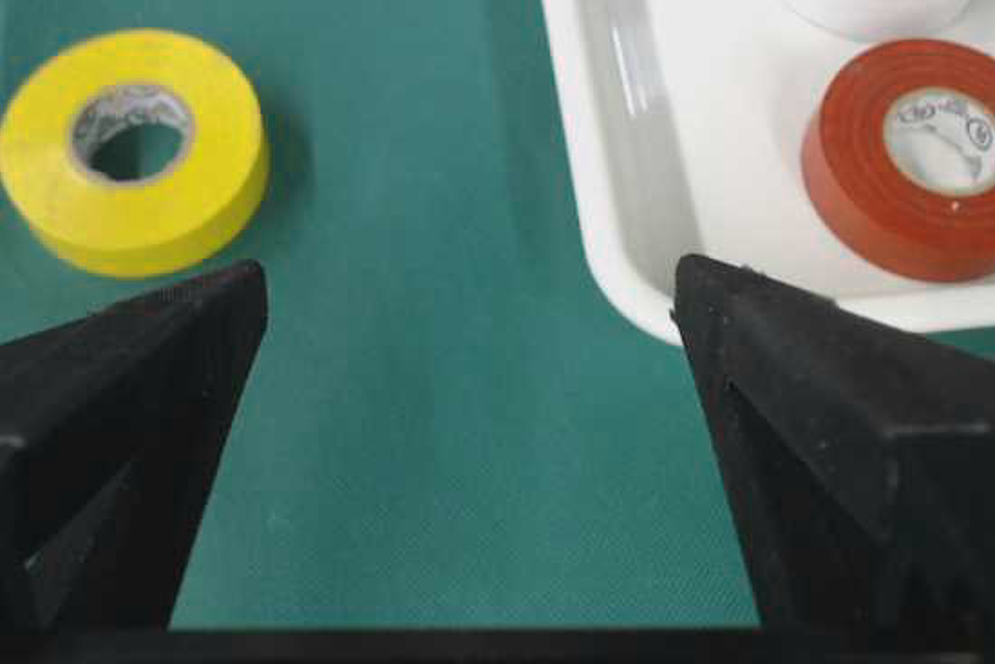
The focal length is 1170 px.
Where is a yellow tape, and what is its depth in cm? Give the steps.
Pixel: (156, 225)
Edge pixels: (7, 186), (261, 122)
Size in the image = √((261 − 7)² + (186 − 122)²) = 262 px
Physical size ≈ 7.1 cm
Distance from the camera = focal length × physical size / size in the image = 1170 × 7.1 / 262 = 31.7 cm
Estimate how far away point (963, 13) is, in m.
0.383
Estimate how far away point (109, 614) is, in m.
0.115
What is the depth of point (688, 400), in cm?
31.9
